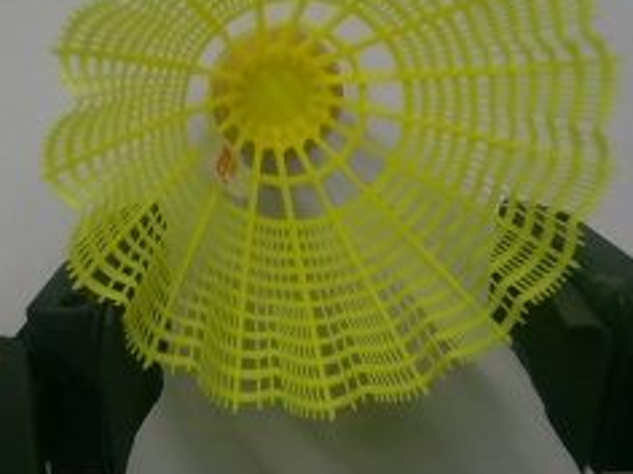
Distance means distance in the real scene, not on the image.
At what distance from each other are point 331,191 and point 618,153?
8.1 cm

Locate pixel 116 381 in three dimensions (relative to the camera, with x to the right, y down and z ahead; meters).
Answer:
(-0.024, 0.017, 0.070)

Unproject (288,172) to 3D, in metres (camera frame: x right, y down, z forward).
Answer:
(-0.006, -0.013, 0.113)

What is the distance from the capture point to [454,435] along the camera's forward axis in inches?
4.30

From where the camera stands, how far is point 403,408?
0.361 ft

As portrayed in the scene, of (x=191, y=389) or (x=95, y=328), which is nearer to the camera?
(x=95, y=328)

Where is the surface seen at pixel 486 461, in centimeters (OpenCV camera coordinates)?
(3.0, 4.0, 10.8)

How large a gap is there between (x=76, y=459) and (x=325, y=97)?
0.076 m

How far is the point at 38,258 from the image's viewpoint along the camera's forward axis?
0.113 m

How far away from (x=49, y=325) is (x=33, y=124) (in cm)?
7.9

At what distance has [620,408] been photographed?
7.0 cm

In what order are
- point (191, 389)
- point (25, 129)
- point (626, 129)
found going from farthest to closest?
point (626, 129), point (25, 129), point (191, 389)

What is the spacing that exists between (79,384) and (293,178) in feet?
0.181

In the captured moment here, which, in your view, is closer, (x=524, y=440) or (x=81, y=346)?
(x=81, y=346)

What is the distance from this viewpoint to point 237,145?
112 mm

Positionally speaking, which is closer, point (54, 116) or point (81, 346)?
point (81, 346)

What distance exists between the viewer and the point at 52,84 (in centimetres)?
13.3

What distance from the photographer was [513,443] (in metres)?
0.110

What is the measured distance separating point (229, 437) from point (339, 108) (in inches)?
2.54

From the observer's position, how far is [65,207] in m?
0.119

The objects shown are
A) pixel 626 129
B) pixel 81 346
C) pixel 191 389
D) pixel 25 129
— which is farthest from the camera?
pixel 626 129

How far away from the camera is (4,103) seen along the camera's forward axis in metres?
0.129

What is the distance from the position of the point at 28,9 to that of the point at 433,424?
138mm
